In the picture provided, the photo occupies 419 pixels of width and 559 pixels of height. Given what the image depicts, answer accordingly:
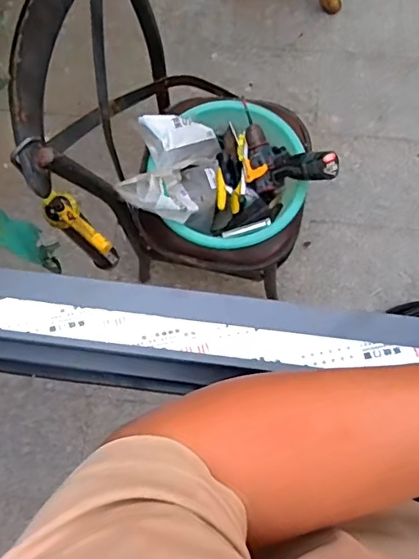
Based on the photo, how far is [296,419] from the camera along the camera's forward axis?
281mm

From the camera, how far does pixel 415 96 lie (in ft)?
5.607

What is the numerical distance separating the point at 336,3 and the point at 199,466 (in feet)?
6.062

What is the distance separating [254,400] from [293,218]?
2.713ft

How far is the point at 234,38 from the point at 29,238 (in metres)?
1.287

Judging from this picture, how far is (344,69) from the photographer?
1754 mm

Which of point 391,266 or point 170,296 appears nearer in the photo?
point 170,296

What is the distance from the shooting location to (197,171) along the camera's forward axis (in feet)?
3.491

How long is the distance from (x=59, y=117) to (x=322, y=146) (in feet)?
2.895

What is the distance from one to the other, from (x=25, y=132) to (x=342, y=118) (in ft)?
4.094

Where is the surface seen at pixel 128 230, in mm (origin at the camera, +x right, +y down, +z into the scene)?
(-171, -103, 1101)

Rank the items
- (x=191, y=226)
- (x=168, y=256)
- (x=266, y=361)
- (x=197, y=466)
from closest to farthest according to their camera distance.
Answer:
1. (x=197, y=466)
2. (x=266, y=361)
3. (x=191, y=226)
4. (x=168, y=256)

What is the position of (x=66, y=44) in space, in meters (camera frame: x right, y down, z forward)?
(-0.468, -0.769, 1.729)

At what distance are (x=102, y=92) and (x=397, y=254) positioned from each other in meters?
0.998

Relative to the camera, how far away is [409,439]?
275mm

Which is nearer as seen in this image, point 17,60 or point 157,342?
point 157,342

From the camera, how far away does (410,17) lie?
1.759 m

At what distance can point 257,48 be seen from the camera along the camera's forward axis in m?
1.812

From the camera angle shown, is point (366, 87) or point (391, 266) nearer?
point (391, 266)

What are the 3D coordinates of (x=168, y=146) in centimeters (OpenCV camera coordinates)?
(-7.9, -25.7, 102.3)

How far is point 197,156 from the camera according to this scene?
1103mm

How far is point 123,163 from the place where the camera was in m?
1.676

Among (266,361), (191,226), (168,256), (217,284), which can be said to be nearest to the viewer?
(266,361)
